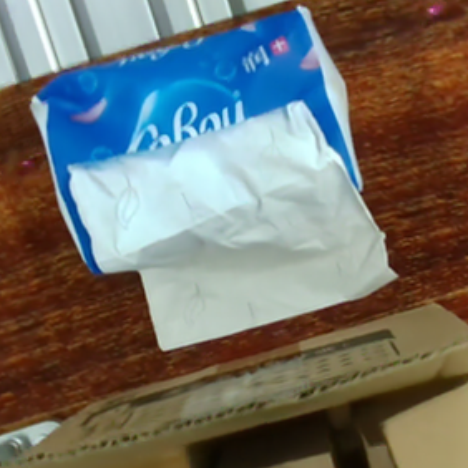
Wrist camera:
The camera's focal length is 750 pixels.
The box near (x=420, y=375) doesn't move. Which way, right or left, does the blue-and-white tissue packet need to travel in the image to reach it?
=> right
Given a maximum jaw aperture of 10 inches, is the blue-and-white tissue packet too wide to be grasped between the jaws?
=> no
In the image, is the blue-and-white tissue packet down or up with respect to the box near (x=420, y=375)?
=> up
